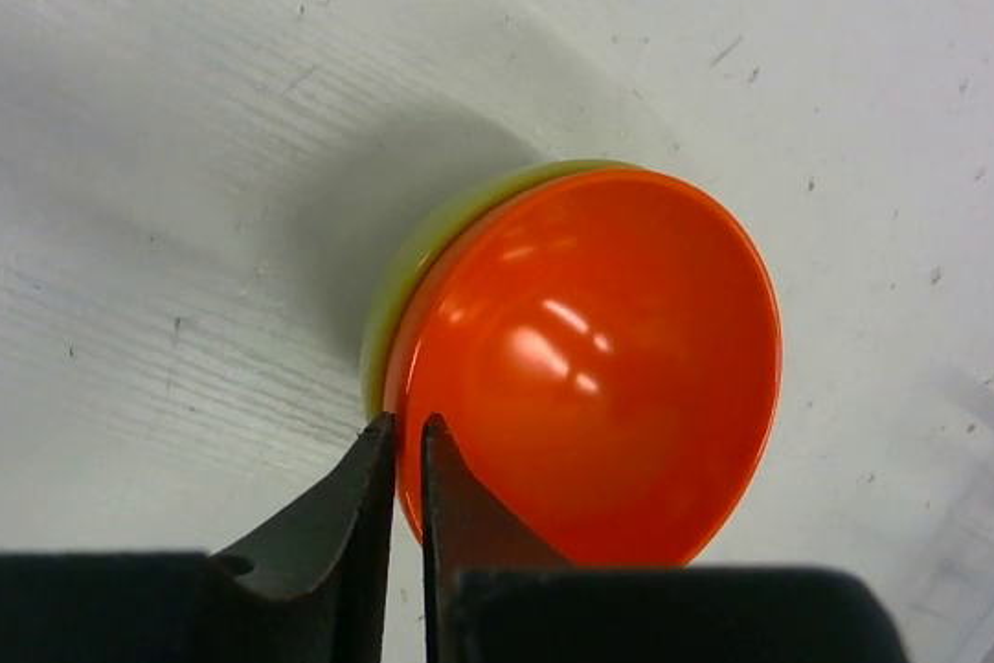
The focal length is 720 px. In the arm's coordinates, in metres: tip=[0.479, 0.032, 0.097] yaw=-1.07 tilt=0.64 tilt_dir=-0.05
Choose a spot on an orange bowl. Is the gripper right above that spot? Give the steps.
Orange bowl: pixel (590, 337)
Where the gripper would land: (313, 346)
Offset right in the picture ≈ 0.071 m
Offset up in the picture ≈ 0.008 m
Picture right, in the arm's axes = (cos(yaw), sin(yaw)) = (cos(-1.07), sin(-1.07)) = (0.480, -0.877)
Picture up, in the arm's axes = (-sin(yaw), cos(yaw)) = (0.877, 0.480)
Move = offset right × picture right + offset up × picture up = 0.071 × (0.480, -0.877) + 0.008 × (0.877, 0.480) = (0.041, -0.058) m
New position = tip + move = (0.479, 0.032) + (0.041, -0.058) = (0.520, -0.026) m
Length of the move = √(0.041² + (-0.058)²) = 0.071 m
Lined up (within 0.02 m)? 0.071 ≥ 0.02, so no
